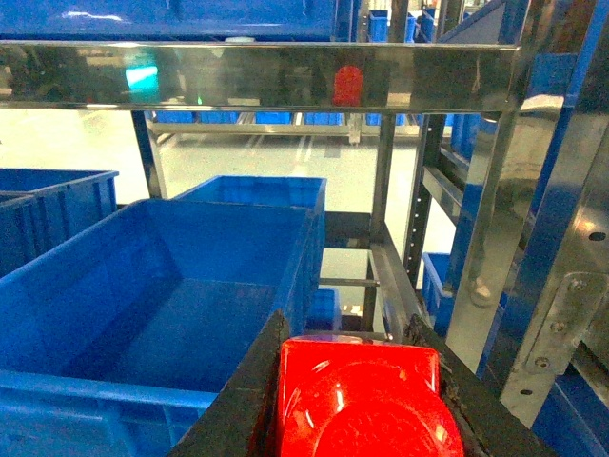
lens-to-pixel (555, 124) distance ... 242 millimetres
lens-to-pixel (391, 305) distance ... 737 millimetres
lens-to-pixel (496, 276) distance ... 305 millimetres
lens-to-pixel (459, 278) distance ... 312 millimetres
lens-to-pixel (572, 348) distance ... 377 millimetres
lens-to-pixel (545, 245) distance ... 333 millimetres
